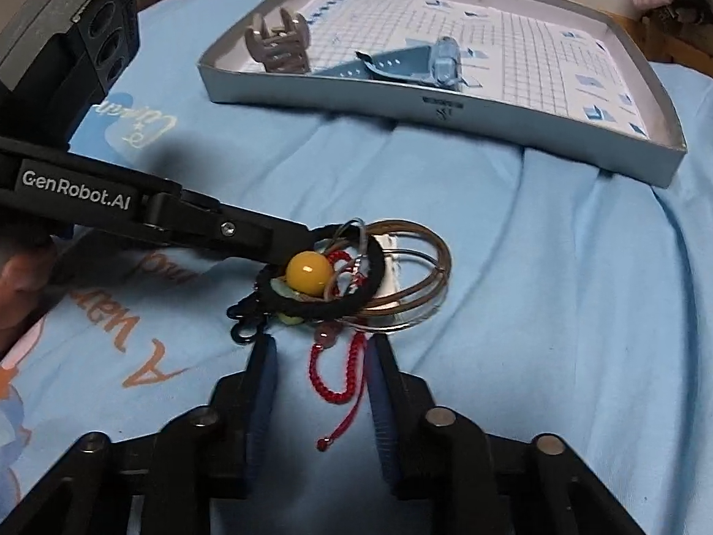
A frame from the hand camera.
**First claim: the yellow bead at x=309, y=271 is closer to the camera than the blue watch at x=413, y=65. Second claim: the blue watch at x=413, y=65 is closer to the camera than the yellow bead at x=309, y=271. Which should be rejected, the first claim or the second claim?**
the second claim

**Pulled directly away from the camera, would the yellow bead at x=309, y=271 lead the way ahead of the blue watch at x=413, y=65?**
no

